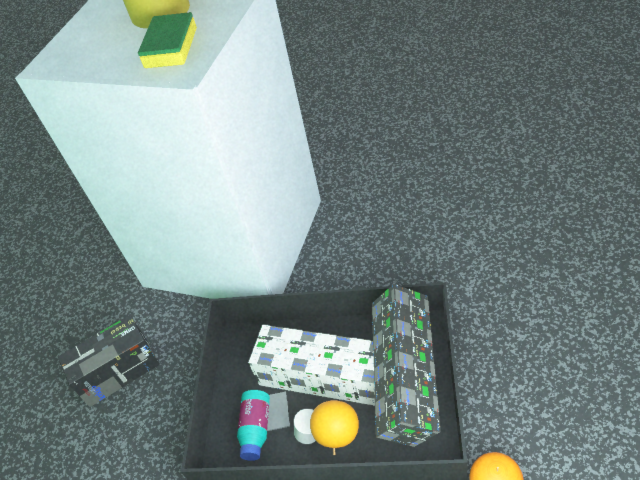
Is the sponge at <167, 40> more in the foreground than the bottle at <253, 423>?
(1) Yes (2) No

1

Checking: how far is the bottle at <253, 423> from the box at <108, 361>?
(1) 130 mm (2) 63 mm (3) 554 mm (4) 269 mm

4

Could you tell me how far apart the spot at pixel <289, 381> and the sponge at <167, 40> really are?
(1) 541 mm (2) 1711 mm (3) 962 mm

1

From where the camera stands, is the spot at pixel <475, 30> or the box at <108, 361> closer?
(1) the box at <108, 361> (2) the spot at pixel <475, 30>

1

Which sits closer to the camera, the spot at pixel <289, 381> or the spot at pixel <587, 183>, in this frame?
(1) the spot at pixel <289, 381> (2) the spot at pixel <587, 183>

1

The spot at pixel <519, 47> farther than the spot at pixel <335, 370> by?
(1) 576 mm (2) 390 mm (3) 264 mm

1

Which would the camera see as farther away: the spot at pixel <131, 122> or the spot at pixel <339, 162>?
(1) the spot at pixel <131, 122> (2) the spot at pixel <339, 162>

2

